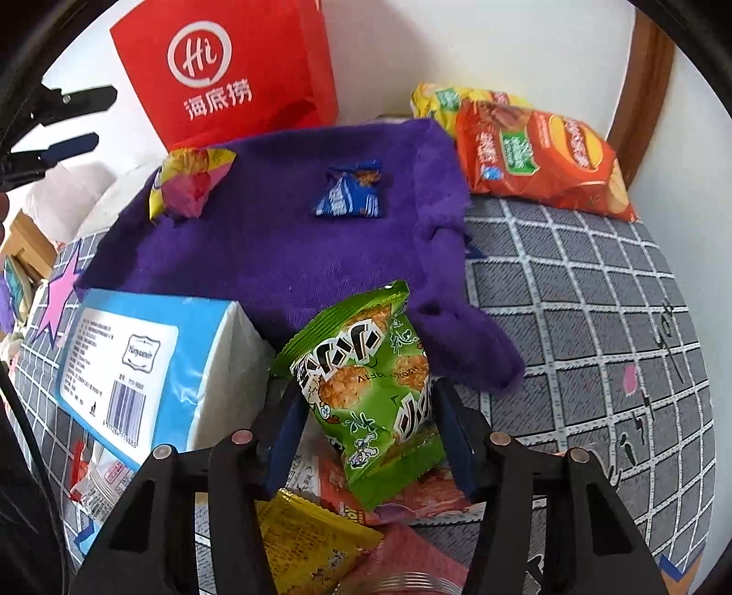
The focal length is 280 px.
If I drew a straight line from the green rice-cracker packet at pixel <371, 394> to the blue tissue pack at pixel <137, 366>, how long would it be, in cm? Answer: 10.4 centimeters
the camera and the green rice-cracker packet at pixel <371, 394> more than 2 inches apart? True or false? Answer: True
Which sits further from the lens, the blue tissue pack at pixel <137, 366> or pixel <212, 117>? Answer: Pixel <212, 117>
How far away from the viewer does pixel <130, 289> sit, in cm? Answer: 18.9 centimeters
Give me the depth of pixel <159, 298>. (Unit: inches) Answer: 4.3 inches
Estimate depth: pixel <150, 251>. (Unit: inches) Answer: 8.3 inches
